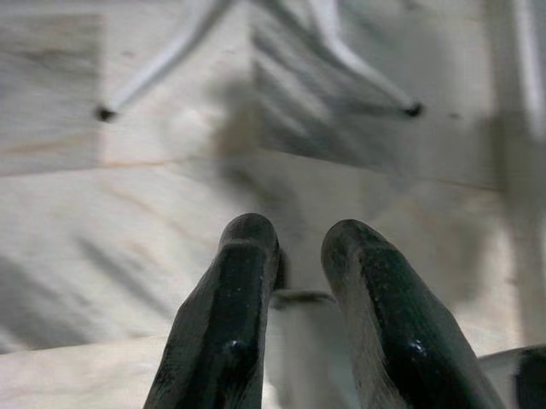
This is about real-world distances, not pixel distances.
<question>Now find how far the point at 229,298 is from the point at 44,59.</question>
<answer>35.2 in</answer>
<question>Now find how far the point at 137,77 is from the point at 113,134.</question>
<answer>4.5 in</answer>
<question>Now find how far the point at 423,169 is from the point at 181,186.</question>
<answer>20.6 in</answer>
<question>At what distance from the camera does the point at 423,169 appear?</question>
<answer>30.2 in</answer>
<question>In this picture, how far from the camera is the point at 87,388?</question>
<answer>22.9 in</answer>
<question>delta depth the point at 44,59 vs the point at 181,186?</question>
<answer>3.9 in</answer>
